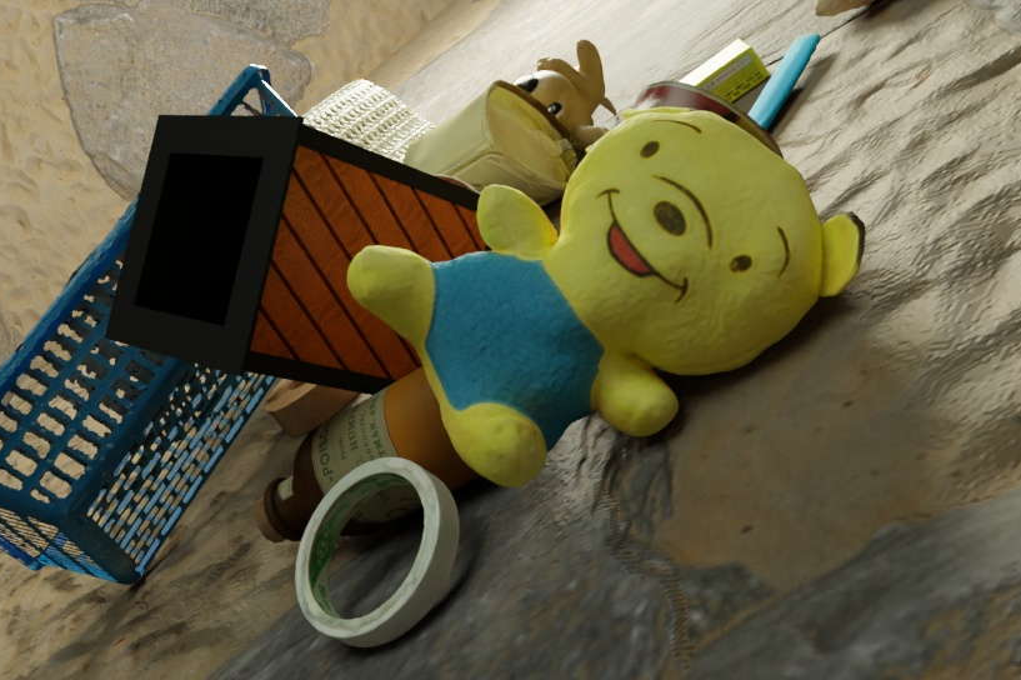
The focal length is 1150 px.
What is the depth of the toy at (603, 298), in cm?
55.7
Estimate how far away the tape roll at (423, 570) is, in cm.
56.9
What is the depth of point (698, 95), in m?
0.876
